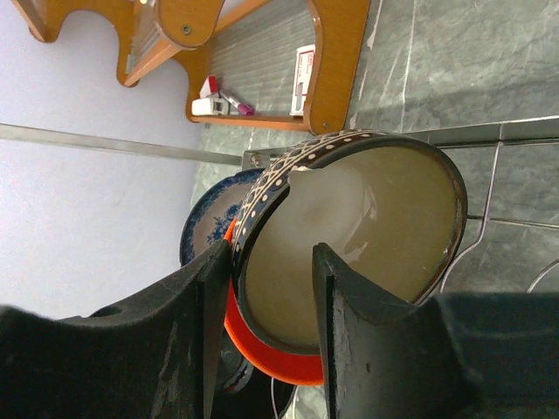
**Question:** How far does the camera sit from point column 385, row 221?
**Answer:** Its depth is about 17.1cm.

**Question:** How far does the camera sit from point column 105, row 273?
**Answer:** Its depth is about 76.0cm.

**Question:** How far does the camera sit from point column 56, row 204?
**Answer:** Its depth is about 67.9cm.

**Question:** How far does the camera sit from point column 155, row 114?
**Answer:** Its depth is about 72.1cm.

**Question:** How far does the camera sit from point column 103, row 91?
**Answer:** Its depth is about 66.5cm.

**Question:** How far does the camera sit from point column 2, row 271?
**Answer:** Its depth is about 66.5cm.

